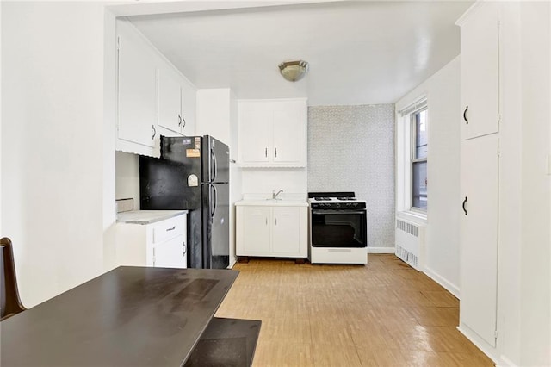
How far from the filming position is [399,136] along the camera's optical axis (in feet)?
13.2

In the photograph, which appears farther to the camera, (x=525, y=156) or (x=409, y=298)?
(x=409, y=298)

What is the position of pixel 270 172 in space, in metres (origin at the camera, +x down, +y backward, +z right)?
(-0.18, -4.27, -0.08)

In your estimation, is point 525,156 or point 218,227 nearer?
point 525,156

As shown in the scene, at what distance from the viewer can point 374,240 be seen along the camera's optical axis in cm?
417

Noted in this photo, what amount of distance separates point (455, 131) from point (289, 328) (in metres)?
2.53

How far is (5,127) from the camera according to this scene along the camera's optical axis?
1715 millimetres

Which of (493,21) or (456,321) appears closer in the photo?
(493,21)

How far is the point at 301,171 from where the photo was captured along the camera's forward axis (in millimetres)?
4230

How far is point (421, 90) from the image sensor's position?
333 cm

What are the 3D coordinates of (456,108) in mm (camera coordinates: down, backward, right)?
(-782, -2639, 1880)

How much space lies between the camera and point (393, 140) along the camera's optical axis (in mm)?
4137

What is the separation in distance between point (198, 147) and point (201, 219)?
712 millimetres

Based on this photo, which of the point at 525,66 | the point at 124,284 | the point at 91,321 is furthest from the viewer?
the point at 525,66

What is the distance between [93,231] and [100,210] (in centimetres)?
15

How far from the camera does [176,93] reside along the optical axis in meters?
2.89

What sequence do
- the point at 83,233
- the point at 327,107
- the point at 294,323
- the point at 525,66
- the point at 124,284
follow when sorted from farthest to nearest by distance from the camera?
the point at 327,107
the point at 294,323
the point at 83,233
the point at 525,66
the point at 124,284

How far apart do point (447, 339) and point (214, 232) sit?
2.21 m

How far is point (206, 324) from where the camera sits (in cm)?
66

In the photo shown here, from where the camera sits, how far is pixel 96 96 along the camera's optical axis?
1680mm

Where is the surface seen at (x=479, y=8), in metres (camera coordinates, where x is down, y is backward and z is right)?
(-1.20, -1.74, 1.39)

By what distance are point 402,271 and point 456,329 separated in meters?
1.33

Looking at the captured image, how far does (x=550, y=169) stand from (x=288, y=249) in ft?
9.35
